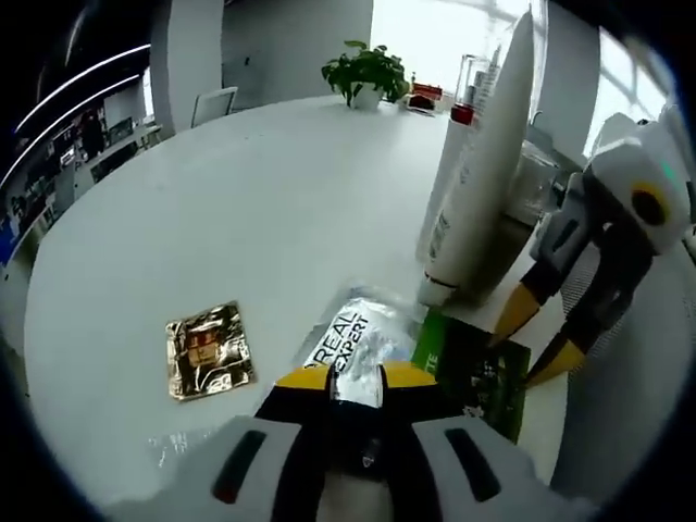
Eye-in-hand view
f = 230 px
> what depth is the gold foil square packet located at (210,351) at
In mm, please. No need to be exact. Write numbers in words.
one hundred twenty-one millimetres
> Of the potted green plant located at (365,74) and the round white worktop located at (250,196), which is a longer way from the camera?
the potted green plant
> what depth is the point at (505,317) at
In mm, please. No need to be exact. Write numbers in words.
one hundred nineteen millimetres
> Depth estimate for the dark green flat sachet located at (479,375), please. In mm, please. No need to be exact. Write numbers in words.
one hundred fourteen millimetres
